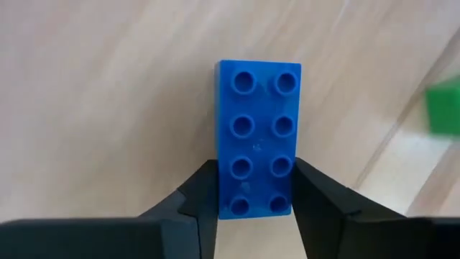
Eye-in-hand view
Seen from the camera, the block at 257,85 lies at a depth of 0.090 metres.
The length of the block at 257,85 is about 0.062 metres.
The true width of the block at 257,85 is 0.032 metres.
